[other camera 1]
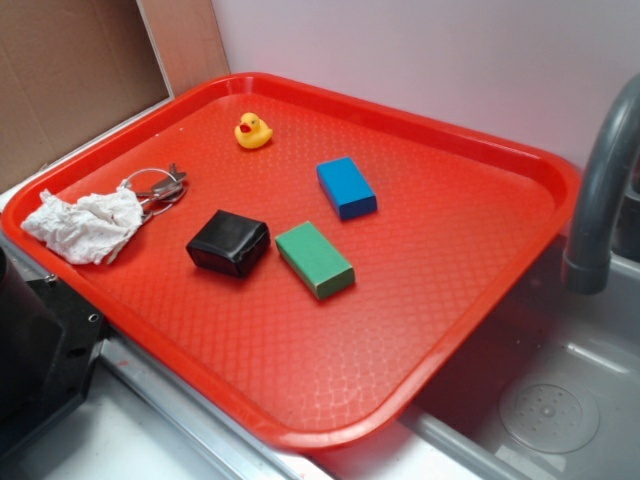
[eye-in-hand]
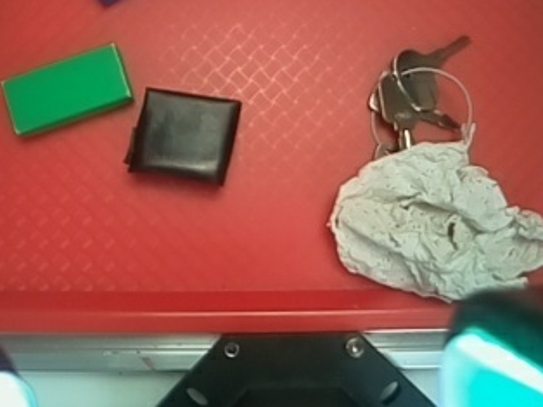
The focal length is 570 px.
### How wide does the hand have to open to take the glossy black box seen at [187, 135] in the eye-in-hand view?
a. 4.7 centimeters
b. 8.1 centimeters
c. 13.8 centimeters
a

